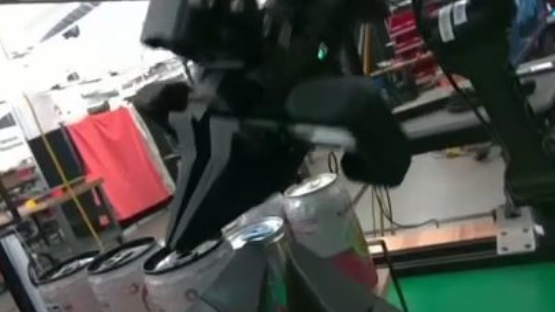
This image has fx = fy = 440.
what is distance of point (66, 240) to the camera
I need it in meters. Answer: roughly 4.12 metres
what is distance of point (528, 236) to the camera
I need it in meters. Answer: roughly 0.70 metres
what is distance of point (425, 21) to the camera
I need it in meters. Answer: roughly 0.52 metres
